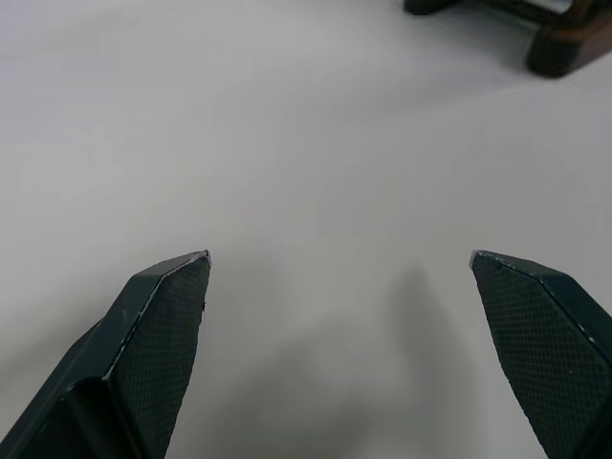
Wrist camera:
<question>Estimate the distance between the camera and pixel 525,359. No need to be exact.</question>
<answer>About 8 centimetres from the camera.</answer>
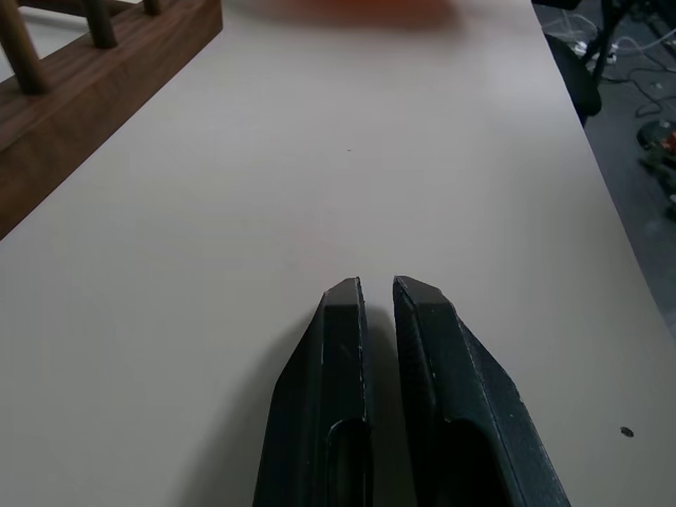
<question>Estimate the distance between the camera and pixel 209,66. No need to be exact.</question>
<answer>About 19 centimetres from the camera.</answer>
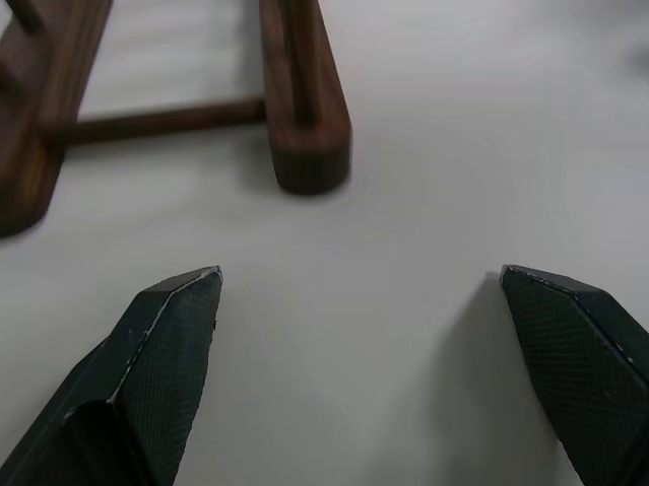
<question>Estimate the distance between the camera and pixel 530,386. No need to be exact.</question>
<answer>About 9 centimetres from the camera.</answer>
